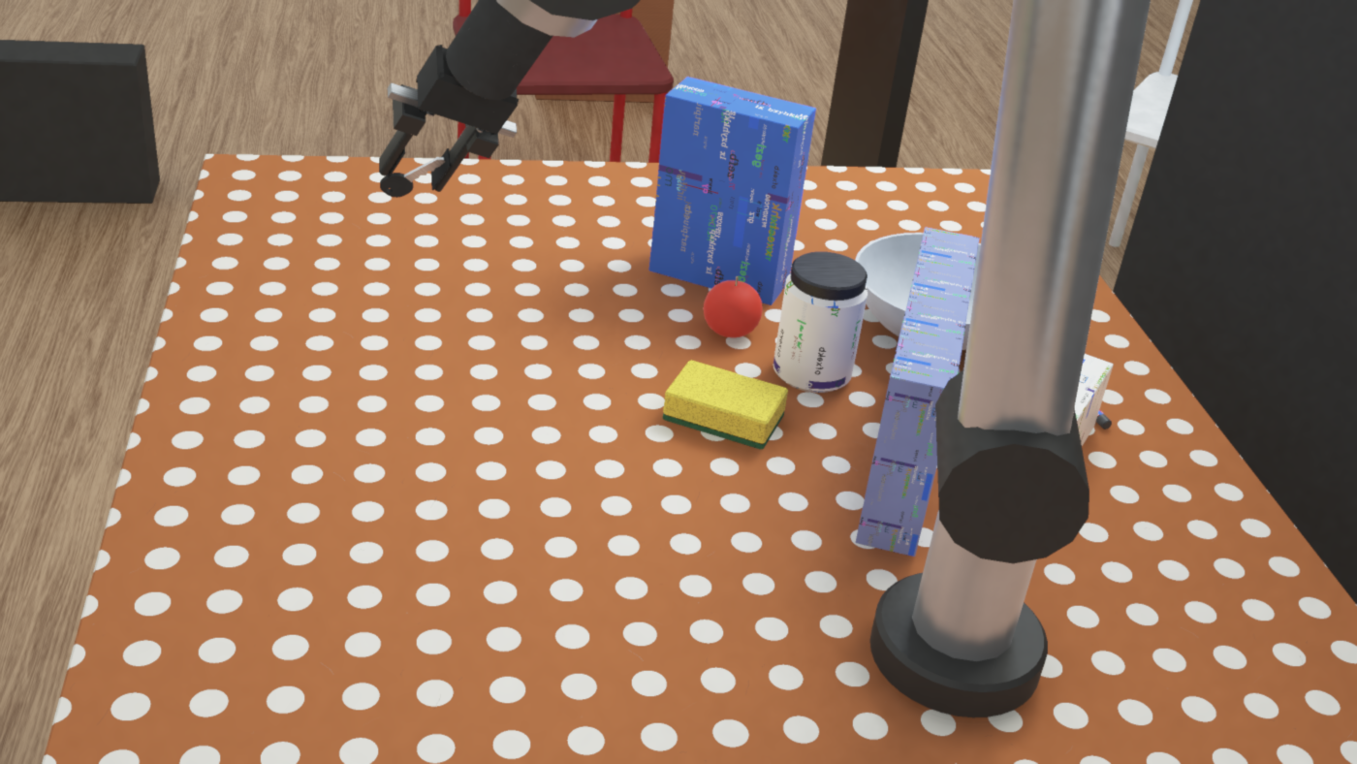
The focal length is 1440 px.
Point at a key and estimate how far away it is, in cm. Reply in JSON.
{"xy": [404, 182], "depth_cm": 97.4}
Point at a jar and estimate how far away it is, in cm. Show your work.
Pixel: (820, 322)
Edge pixels: (809, 390), (832, 253)
Apparent size = sqrt((832 - 809)**2 + (390 - 253)**2) = 139 px
Physical size ~ 13.7 cm
Depth = focal length * physical size / apparent size = 1440 * 13.7 / 139 = 141.9 cm
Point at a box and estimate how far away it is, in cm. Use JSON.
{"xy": [918, 393], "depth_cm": 115.3}
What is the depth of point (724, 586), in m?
1.185
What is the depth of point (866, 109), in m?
3.006
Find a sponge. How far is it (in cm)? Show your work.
Pixel: (725, 404)
Edge pixels: (669, 387), (779, 420)
Apparent size = sqrt((779 - 669)**2 + (420 - 387)**2) = 115 px
Physical size ~ 10.9 cm
Depth = focal length * physical size / apparent size = 1440 * 10.9 / 115 = 136.5 cm
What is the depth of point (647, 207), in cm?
173.9
